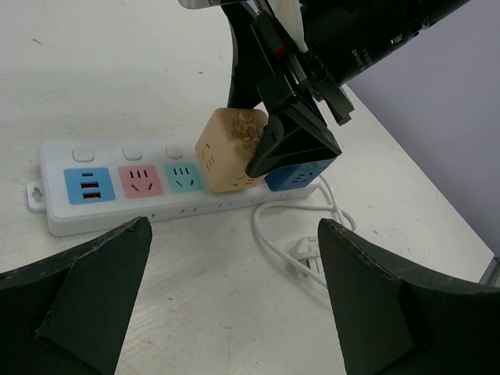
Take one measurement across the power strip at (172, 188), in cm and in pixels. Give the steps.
Actual size ≈ 7.9 cm
Endpoints: (172, 141), (173, 218)
Apparent size = sqrt((173 - 172)^2 + (218 - 141)^2) = 77 px
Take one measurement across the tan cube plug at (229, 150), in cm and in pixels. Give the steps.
Actual size ≈ 7.4 cm
Endpoints: (228, 190), (232, 109)
Apparent size = sqrt((232 - 228)^2 + (190 - 109)^2) = 81 px
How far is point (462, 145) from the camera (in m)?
0.608
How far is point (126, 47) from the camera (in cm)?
41.6
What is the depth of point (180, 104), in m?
0.401
